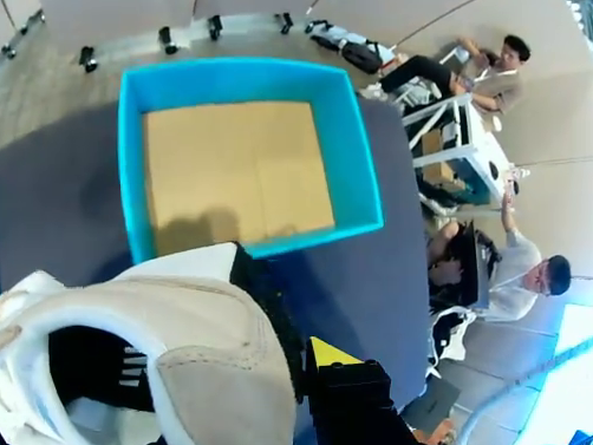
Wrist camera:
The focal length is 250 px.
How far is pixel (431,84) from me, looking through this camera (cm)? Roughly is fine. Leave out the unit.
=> 147
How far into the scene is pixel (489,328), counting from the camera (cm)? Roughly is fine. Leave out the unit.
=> 134
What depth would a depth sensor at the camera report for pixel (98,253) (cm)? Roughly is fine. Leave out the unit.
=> 33
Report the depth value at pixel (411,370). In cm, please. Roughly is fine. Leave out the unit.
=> 63
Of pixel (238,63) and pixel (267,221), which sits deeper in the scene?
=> pixel (267,221)
